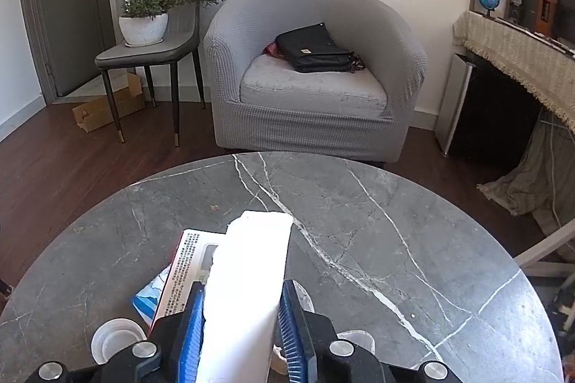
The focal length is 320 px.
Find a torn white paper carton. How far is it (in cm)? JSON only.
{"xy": [243, 286], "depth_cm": 10.9}
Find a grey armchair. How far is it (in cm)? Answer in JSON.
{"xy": [264, 104], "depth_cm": 97.6}
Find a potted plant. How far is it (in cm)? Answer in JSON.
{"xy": [143, 22], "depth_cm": 112.3}
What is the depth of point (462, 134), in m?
1.178
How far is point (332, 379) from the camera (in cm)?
6.7
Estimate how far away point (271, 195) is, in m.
0.311
